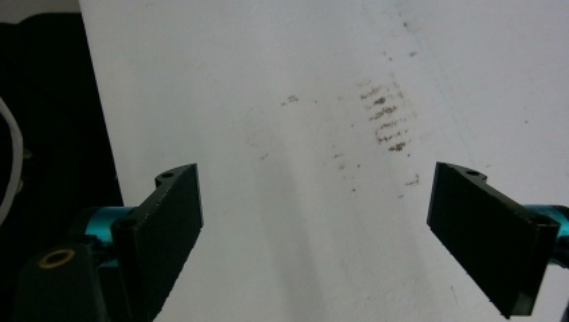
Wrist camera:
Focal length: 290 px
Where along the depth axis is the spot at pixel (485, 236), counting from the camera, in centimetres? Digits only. 7.8
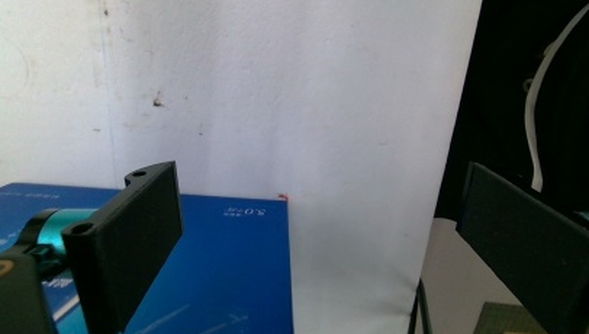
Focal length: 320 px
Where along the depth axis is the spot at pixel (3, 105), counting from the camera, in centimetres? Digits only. 25.7
